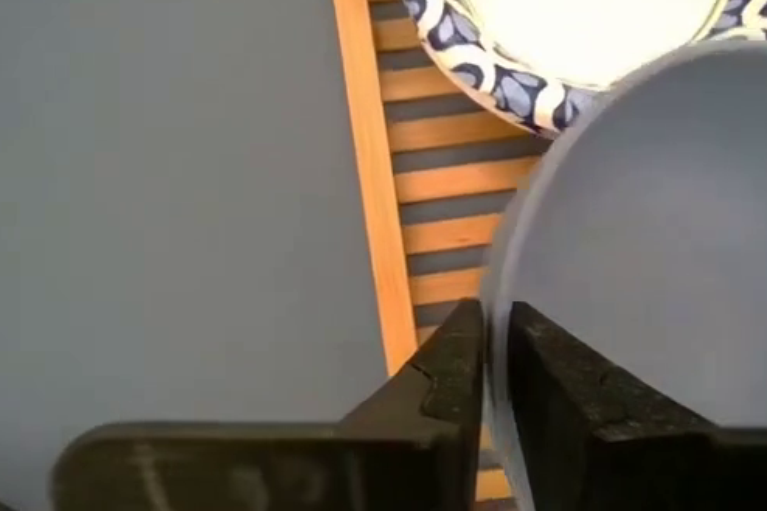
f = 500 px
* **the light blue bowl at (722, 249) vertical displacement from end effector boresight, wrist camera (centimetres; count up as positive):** +0.3
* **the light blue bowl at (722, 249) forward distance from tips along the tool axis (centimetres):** 3.4
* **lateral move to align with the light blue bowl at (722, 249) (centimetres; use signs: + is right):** +6.8
